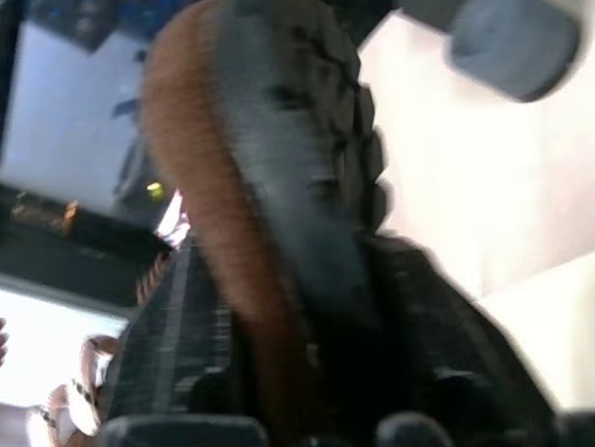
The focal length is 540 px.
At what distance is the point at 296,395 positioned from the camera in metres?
0.068

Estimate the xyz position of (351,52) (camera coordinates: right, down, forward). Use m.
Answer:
(0.011, -0.035, 0.111)

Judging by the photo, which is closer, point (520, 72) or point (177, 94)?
point (177, 94)

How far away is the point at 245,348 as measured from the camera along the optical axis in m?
0.066

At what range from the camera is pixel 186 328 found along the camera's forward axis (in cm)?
6.4

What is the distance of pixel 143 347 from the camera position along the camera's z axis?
0.209 feet

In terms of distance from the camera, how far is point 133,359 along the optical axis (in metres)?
0.063

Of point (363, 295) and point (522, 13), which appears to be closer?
point (363, 295)

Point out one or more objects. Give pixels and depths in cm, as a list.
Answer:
- shoe [234, 164]: 7.0 cm

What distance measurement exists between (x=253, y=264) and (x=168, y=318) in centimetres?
1.2

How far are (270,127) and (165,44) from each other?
23mm

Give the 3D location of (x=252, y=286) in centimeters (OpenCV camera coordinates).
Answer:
(-0.6, 0.8, 6.8)

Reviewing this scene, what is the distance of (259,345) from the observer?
0.220ft

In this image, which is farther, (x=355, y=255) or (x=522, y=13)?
(x=522, y=13)

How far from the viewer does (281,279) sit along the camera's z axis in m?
0.069

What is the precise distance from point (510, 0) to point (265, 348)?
0.313 metres

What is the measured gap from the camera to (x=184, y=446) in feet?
0.182

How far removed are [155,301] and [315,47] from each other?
4.7 cm
